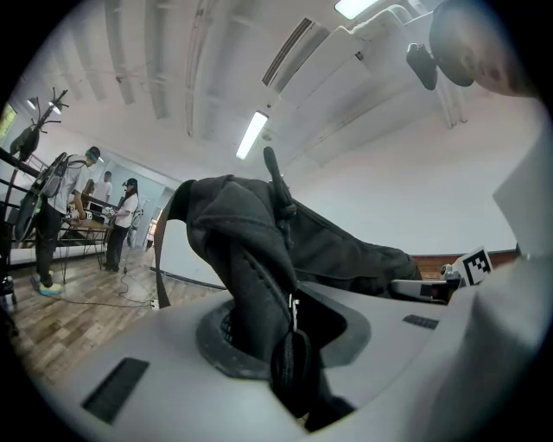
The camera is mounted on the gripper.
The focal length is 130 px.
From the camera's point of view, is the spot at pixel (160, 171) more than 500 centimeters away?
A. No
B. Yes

A

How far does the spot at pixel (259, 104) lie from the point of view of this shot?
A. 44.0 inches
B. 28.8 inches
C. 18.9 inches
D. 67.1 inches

D

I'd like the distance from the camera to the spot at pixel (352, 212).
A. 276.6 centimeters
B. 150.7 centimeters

B

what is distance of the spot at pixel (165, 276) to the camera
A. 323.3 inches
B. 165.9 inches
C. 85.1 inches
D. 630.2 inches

C

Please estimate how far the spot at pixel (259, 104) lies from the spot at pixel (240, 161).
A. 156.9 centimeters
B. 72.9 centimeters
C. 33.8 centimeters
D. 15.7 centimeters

A

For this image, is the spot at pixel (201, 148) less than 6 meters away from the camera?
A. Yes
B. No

A

